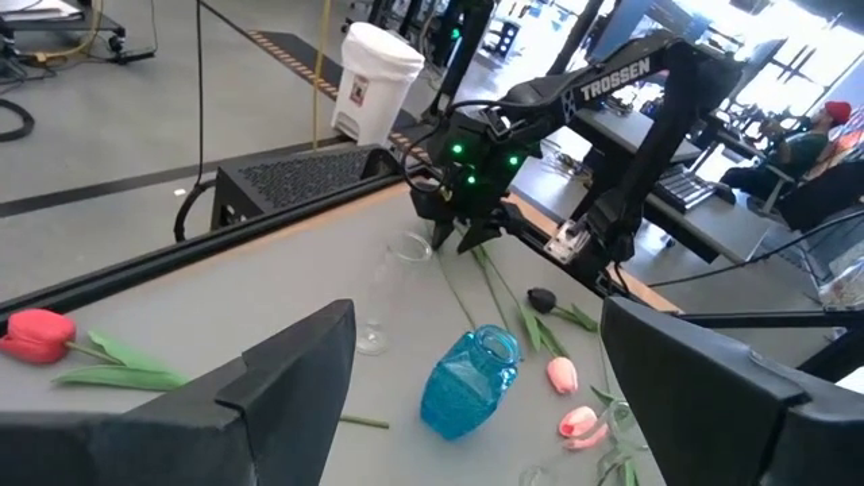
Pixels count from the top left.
Operator: If the gripper pushed the green leaf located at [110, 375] sideways away from itself, which way would the green leaf slide, right or left, from the camera's view?
Robot: left
Operator: Sliding the camera sideways to get the green leaf out of the shot quickest, which way should it move, left or right?
Robot: right
